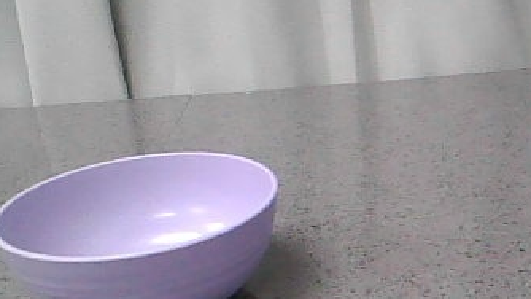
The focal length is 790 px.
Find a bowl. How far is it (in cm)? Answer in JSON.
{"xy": [116, 269], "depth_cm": 32.6}
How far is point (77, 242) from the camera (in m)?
0.42
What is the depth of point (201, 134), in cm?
68.4
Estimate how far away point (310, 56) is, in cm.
82.3
